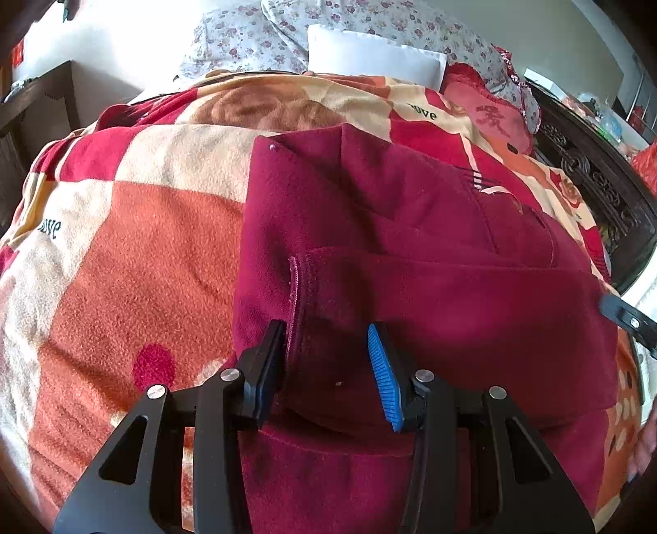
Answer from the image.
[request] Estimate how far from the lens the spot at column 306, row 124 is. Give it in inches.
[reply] 9.5in
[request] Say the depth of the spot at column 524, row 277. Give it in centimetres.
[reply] 13.2cm
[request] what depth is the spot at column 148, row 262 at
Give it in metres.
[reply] 0.134m
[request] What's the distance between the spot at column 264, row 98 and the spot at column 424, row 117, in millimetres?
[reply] 256mm
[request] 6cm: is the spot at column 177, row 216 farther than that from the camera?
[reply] yes
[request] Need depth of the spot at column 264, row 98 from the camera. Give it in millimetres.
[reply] 229mm
